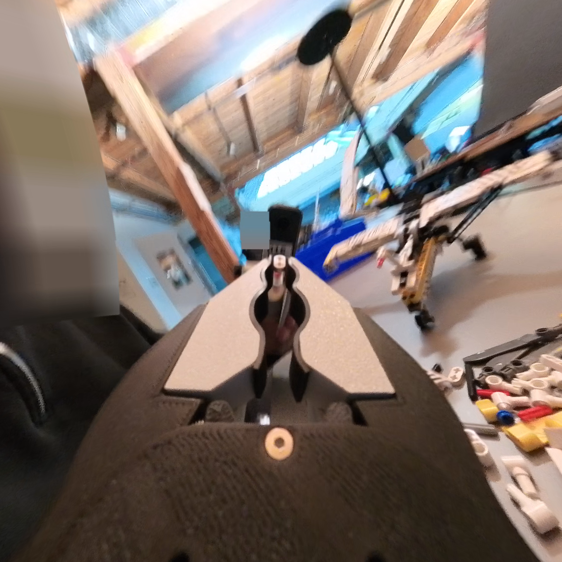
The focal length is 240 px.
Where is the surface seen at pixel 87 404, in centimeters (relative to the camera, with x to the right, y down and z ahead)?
(-20.0, 12.7, 24.3)

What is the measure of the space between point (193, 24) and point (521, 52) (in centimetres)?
277.5

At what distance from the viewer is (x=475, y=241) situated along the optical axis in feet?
1.046

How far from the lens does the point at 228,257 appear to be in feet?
6.975

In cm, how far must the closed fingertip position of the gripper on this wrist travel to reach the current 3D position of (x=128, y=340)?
30.9

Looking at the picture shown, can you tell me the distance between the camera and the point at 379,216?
128.2cm

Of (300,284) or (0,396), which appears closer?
(300,284)

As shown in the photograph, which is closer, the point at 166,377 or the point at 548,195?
the point at 166,377

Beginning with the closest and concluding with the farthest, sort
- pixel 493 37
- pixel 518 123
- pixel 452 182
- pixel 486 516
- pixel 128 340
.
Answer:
1. pixel 486 516
2. pixel 128 340
3. pixel 518 123
4. pixel 493 37
5. pixel 452 182

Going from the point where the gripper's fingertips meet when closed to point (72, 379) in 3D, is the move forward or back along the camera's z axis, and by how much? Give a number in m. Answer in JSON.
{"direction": "forward", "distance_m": 0.093}

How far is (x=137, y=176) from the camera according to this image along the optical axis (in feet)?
14.514

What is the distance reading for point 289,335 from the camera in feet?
0.795

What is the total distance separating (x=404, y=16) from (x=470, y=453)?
262.34 inches

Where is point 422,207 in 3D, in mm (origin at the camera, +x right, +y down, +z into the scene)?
(197, -102, 328)

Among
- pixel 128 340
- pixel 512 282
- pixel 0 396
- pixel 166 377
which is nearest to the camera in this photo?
pixel 166 377

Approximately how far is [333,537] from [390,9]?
5974mm

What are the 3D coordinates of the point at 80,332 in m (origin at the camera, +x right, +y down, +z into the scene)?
(-0.246, 0.063, 0.289)

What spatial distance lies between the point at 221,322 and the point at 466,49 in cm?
787.8

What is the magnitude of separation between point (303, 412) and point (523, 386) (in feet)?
0.543

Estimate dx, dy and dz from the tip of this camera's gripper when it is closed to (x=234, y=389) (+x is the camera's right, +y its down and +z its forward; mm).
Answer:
(-13, 45, -85)

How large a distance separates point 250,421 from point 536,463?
228 millimetres

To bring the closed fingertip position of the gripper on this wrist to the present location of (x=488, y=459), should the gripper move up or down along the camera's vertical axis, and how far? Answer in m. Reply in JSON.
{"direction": "down", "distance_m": 0.103}

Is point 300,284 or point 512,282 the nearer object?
point 300,284

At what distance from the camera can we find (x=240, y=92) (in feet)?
12.098

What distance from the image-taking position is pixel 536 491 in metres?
0.100

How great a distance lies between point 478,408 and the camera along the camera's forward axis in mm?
143

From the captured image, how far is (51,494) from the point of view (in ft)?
0.601
